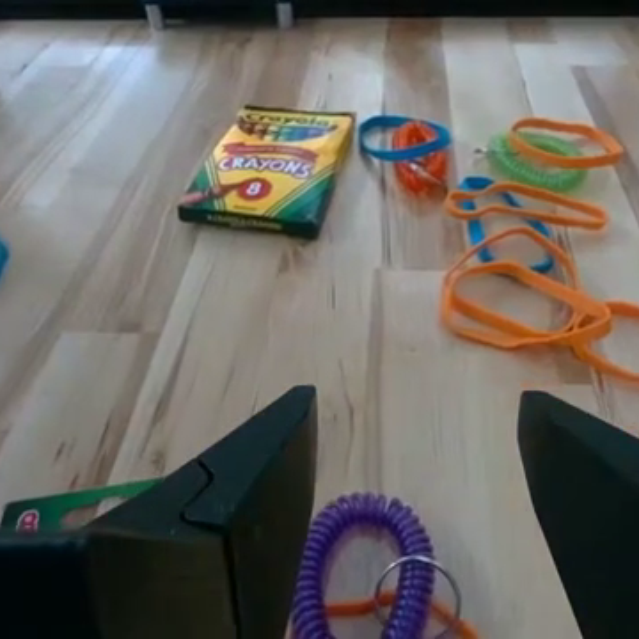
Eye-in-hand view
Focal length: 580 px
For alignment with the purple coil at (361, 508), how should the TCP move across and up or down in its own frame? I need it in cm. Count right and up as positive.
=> [-1.2, -6.3]
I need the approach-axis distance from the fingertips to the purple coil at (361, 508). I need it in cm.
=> 5.6
